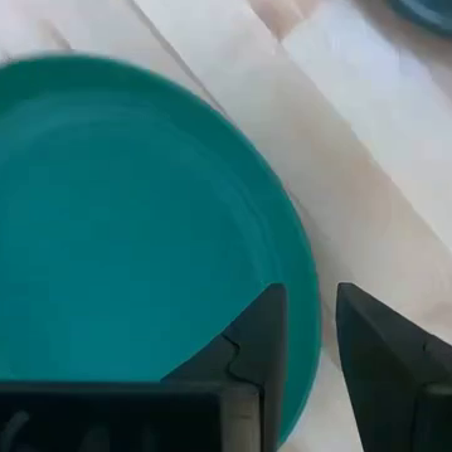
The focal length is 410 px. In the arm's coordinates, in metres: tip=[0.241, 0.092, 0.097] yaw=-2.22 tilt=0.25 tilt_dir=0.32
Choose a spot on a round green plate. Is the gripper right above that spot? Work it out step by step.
Round green plate: pixel (95, 238)
Where the gripper would land: (335, 219)
Offset right in the picture ≈ -0.135 m
Offset up in the picture ≈ -0.016 m
Picture right, in the arm's axes = (cos(yaw), sin(yaw)) = (cos(-2.22), sin(-2.22)) = (-0.605, -0.797)
Picture up, in the arm's axes = (-sin(yaw), cos(yaw)) = (0.797, -0.605)
Move = offset right × picture right + offset up × picture up = -0.135 × (-0.605, -0.797) + (-0.016) × (0.797, -0.605) = (0.069, 0.117) m
Goal = tip + move = (0.241, 0.092) + (0.069, 0.117) = (0.310, 0.209) m
Length of the move = √(0.069² + 0.117²) = 0.136 m
Lined up (within 0.02 m)? 0.136 ≥ 0.02, so no
